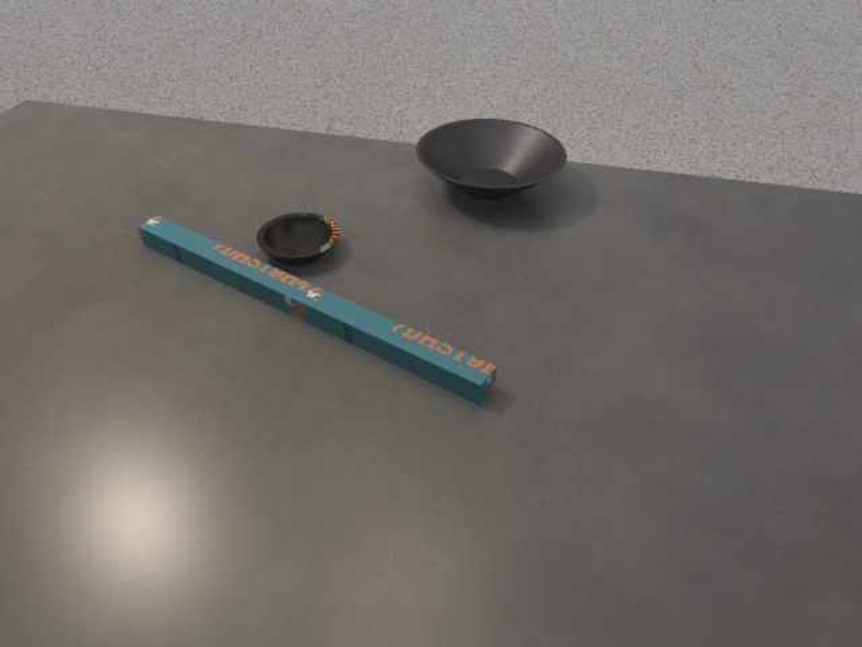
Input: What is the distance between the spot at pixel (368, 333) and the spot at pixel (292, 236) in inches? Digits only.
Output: 5
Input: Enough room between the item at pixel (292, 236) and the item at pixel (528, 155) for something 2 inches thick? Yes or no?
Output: yes
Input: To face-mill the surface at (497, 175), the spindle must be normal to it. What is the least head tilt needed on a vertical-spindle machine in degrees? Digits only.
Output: 1
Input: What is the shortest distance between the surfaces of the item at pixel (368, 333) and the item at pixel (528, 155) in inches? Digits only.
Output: 5
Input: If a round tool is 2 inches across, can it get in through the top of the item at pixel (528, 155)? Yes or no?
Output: yes
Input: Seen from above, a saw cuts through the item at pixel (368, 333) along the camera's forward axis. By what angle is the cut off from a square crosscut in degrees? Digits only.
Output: 33
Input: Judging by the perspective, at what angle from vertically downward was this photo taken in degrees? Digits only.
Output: 49
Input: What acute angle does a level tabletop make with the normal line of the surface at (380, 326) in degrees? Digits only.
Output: 90
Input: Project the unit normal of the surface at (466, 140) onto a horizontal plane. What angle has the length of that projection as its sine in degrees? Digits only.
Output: 41
